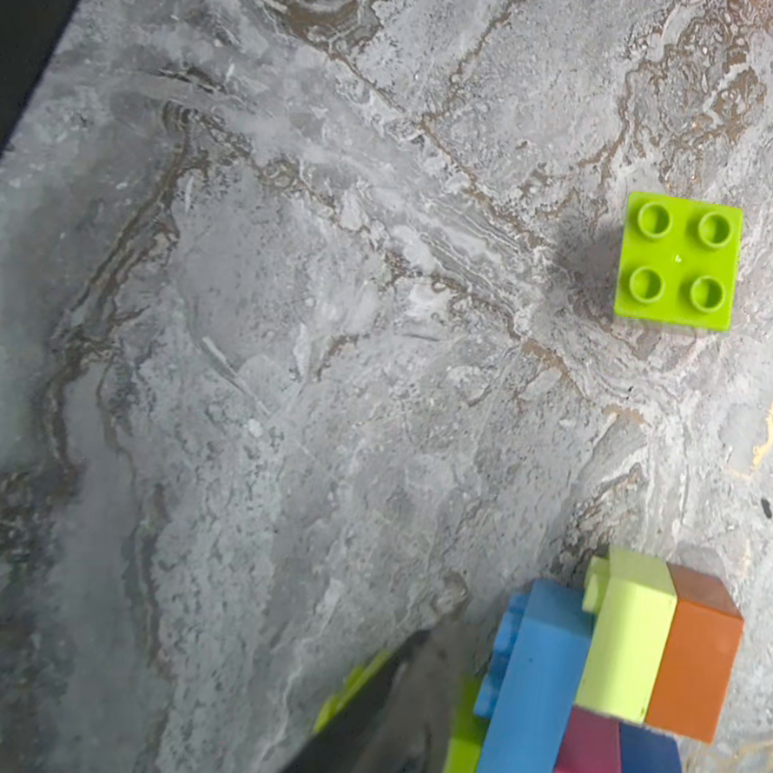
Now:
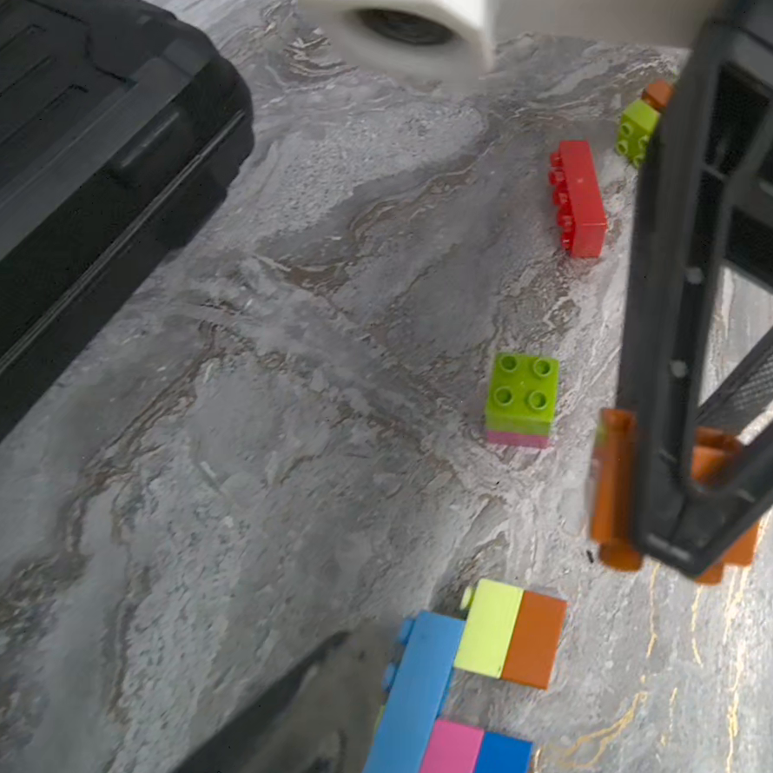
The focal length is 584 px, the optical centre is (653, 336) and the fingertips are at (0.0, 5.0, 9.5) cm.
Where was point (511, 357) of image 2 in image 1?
[655, 197]
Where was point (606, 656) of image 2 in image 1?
out of view
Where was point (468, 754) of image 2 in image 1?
out of view
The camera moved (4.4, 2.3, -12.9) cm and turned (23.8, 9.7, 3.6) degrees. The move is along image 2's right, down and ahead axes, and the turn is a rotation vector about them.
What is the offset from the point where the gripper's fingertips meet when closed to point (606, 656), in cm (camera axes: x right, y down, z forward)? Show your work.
In image 1: out of view, so can't triangulate
Estimated depth ≈ 26.8 cm
Right of the camera ≈ -2.2 cm
Down from the camera ≈ 13.8 cm
Offset = (right, down, depth) - fingertips = (-2.2, 13.8, 26.8) - (0.0, 5.0, 9.5) = (-2.2, 8.8, 17.3) cm
Between the fingers? no
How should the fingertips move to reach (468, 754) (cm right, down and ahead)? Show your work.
In image 1: out of view, so can't triangulate
Estimated depth ≈ 21.5 cm
Right of the camera ≈ -6.8 cm
Down from the camera ≈ 14.5 cm
Offset = (right, down, depth) - fingertips = (-6.8, 14.5, 21.5) - (0.0, 5.0, 9.5) = (-6.8, 9.5, 12.0) cm
Between the fingers? no
